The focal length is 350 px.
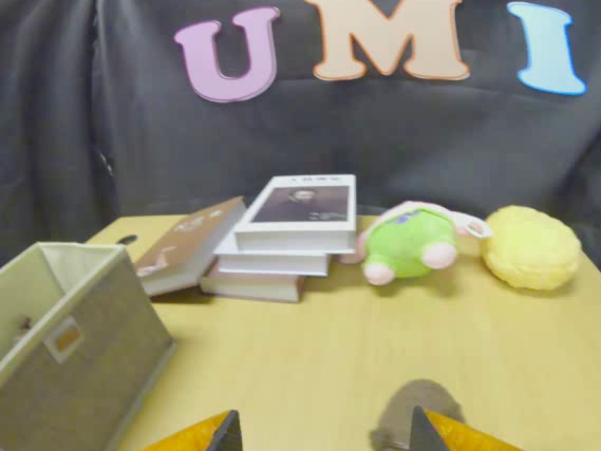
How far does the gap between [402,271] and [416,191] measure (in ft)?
1.358

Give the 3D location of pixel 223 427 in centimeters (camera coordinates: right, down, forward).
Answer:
(-3.1, 8.5, 10.7)

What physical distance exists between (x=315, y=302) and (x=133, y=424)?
304 millimetres

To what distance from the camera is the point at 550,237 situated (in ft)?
1.348

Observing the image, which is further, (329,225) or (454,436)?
(329,225)

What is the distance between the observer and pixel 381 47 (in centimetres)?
68.9

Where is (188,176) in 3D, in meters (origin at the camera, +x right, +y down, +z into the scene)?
(-0.335, -0.176, 1.001)

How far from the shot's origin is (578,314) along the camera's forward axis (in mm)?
365

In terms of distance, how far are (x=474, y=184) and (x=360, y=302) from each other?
0.513 meters

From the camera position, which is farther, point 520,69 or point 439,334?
point 520,69

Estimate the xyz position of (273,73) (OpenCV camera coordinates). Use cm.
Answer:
(-7.6, -44.7, 80.3)

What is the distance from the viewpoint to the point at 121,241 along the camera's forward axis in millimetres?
777

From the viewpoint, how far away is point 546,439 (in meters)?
0.204

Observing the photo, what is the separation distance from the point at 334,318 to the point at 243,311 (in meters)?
0.130

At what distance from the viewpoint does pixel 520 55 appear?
0.580 m

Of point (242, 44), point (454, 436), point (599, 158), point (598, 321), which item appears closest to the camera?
point (454, 436)

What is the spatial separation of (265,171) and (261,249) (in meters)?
0.500

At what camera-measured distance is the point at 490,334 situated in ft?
1.205

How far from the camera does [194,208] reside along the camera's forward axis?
3.427 ft

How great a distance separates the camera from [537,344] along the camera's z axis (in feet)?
1.087

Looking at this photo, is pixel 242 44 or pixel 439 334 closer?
pixel 439 334

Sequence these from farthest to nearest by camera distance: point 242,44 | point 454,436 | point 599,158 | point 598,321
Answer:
point 242,44 > point 599,158 > point 598,321 > point 454,436

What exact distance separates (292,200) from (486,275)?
13.62 inches
